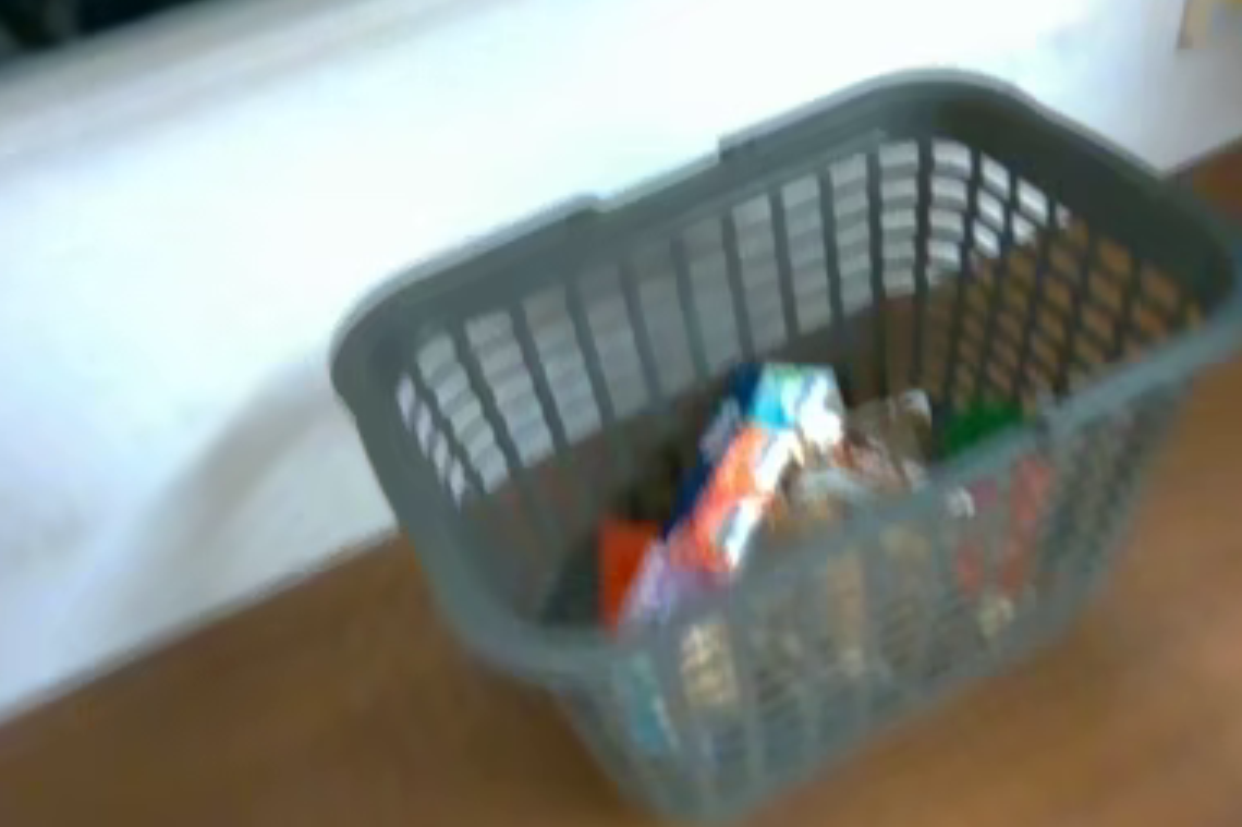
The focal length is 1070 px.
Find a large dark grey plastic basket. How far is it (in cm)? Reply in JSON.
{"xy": [923, 240], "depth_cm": 72.8}
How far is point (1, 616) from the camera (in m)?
0.732
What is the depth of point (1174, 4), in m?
0.894
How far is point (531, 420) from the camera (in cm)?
68.9
